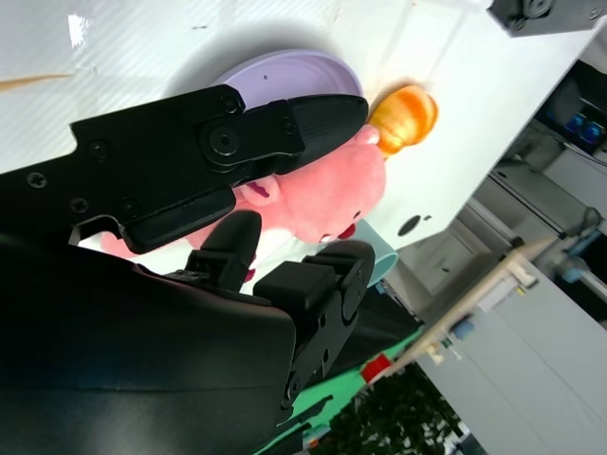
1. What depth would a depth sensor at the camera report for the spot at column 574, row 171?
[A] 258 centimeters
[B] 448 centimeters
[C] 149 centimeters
[A] 258 centimeters
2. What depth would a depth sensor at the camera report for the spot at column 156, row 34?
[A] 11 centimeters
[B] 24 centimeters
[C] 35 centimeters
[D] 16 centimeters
[B] 24 centimeters
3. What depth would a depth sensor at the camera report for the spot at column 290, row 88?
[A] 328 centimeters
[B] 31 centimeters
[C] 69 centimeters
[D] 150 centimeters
[B] 31 centimeters
